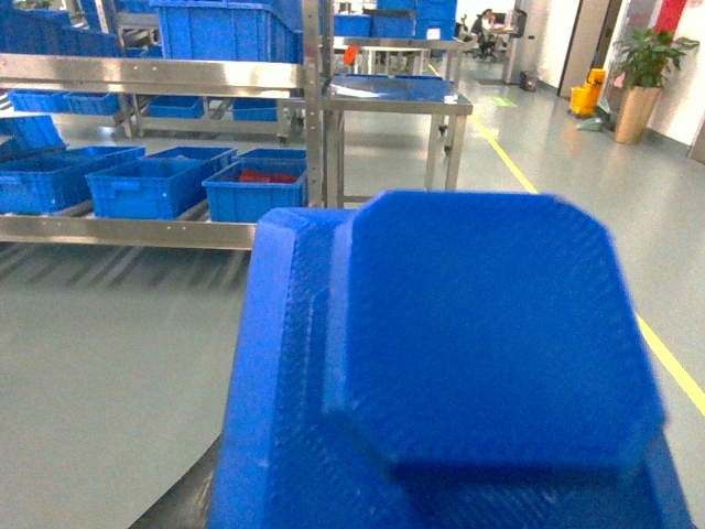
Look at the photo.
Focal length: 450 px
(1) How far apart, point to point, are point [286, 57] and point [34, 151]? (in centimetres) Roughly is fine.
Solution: 146 cm.
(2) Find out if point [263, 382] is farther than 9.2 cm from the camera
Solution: No.
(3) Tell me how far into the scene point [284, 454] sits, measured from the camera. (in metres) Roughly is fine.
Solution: 0.06 m.
